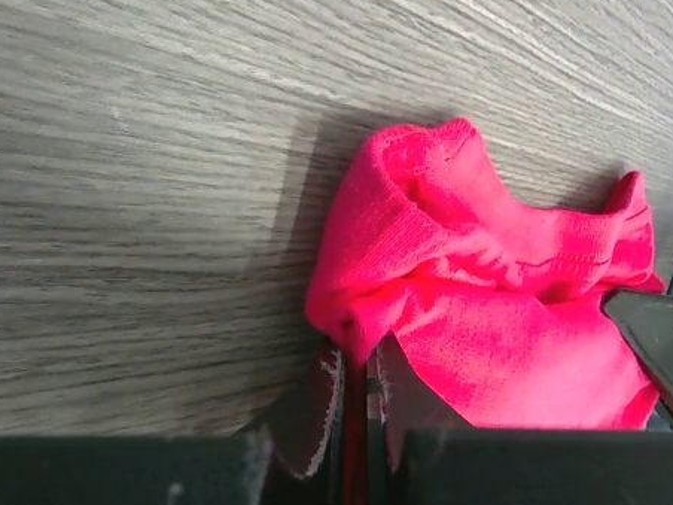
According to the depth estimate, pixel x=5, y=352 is 9.8 centimeters from the camera.
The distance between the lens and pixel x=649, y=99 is 23.9 centimeters.
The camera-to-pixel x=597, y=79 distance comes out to 20.1 centimeters.
